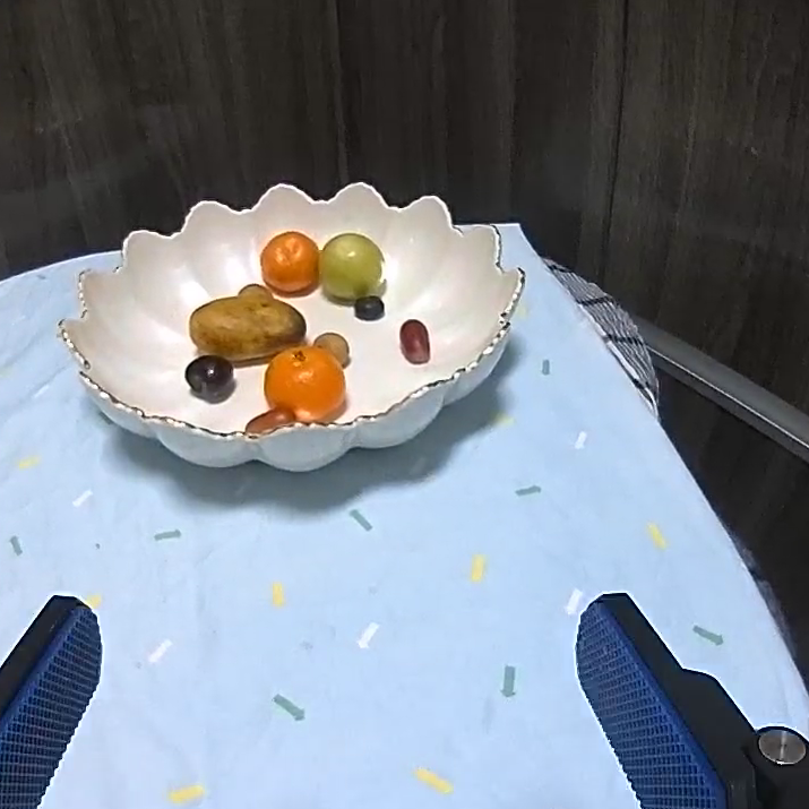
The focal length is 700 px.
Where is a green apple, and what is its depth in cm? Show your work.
Location: (353, 266)
Opposite edges: (351, 232), (351, 303)
Size in the image = 303 − 232 = 71 px
True size ≈ 5.1 cm
Depth = focal length × true size / size in the image = 700 × 5.1 / 71 = 50.3 cm
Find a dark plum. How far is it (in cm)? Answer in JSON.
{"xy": [207, 375], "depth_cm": 42.3}
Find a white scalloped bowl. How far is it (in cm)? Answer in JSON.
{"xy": [145, 299], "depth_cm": 48.9}
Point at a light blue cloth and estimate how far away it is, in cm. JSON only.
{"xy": [283, 605], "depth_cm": 32.2}
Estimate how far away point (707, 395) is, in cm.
53.0
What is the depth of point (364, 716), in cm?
27.3
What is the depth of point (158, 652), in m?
0.305
